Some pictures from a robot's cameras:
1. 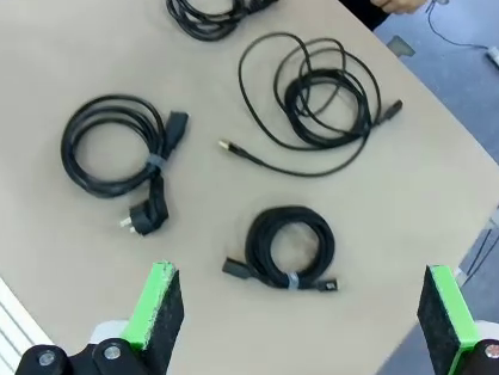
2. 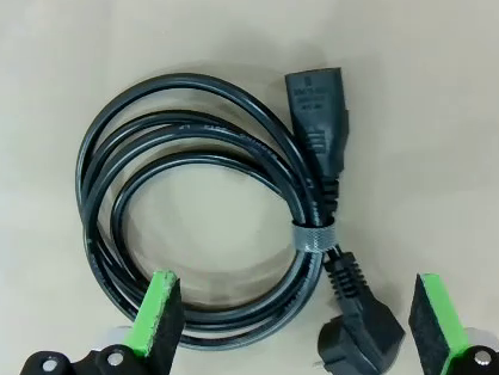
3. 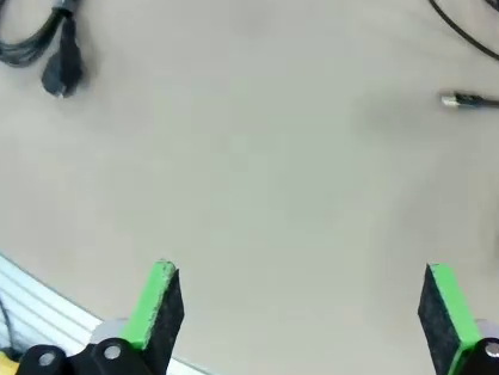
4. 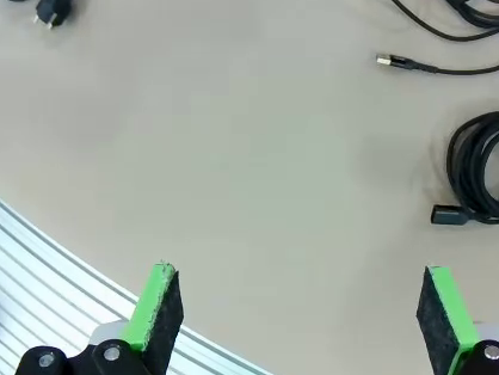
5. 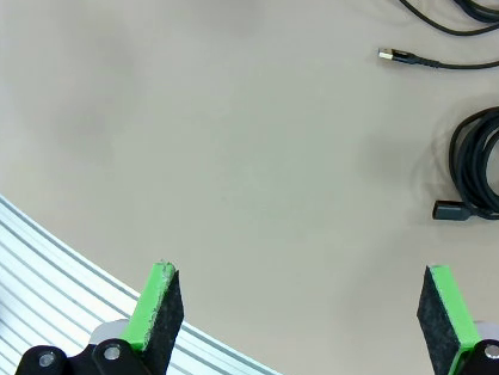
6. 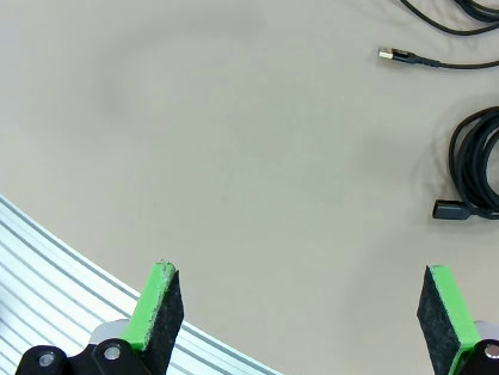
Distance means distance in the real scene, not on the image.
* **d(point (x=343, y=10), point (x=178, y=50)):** 15.8 cm.
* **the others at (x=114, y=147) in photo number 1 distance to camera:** 50.6 cm.
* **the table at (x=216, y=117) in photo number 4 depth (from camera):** 38.9 cm.
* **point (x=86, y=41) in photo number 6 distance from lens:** 40.0 cm.
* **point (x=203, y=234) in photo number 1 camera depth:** 50.2 cm.
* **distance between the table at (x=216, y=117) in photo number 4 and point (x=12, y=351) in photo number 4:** 52.6 cm.
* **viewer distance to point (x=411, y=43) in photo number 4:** 36.7 cm.
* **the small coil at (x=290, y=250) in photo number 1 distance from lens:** 51.4 cm.
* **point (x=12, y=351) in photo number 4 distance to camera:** 59.2 cm.
